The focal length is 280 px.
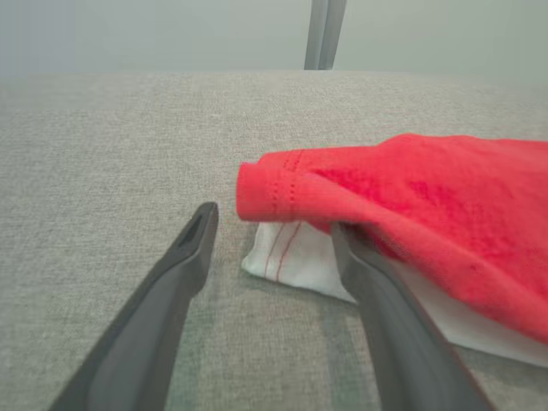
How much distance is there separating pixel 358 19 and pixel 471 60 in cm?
29.6

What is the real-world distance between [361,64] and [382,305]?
647mm

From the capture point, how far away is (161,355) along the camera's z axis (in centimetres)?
6.5

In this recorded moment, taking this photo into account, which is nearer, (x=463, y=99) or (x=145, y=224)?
(x=145, y=224)

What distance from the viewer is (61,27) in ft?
1.469

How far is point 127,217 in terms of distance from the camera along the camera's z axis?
0.132 meters

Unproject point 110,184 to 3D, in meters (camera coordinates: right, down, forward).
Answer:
(-0.087, -0.011, 0.146)

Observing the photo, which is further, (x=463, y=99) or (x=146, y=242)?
(x=463, y=99)

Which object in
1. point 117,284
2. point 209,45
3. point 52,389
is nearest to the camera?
point 52,389

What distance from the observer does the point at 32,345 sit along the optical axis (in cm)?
9.4

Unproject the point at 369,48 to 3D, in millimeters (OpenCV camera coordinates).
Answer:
(203, -332, 583)

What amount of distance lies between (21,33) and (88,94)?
426 millimetres

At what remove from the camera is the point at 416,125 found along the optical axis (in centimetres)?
20.2

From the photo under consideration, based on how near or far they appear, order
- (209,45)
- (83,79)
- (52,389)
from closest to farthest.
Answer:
(52,389), (83,79), (209,45)

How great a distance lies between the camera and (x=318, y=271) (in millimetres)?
115

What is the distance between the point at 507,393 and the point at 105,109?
26.4 centimetres

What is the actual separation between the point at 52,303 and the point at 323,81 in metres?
0.245

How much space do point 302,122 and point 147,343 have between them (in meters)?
0.169

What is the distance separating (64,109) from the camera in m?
0.192

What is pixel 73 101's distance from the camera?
0.657ft

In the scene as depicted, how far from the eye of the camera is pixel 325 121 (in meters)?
0.199

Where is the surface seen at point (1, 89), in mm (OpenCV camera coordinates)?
(-220, -94, 208)

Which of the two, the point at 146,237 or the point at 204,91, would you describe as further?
the point at 204,91
